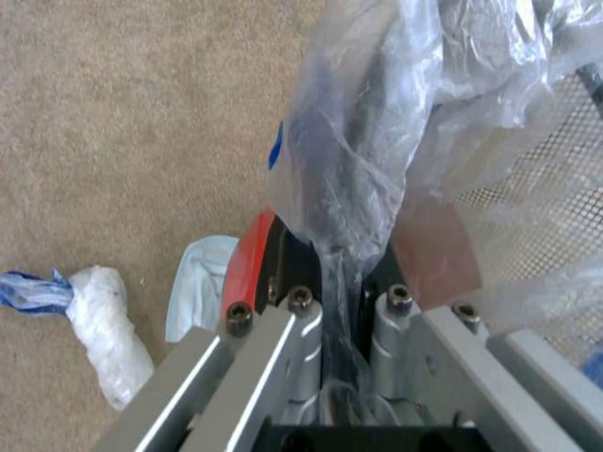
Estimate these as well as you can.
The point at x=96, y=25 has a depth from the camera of 41.1 centimetres.
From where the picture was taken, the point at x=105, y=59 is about 40.9 centimetres away.
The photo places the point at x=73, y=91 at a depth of 39.3 centimetres.
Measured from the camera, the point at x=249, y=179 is 44.6 centimetres away.
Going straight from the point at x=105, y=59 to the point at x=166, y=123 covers 10.0 centimetres.
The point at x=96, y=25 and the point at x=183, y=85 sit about 12.4 centimetres from each other.
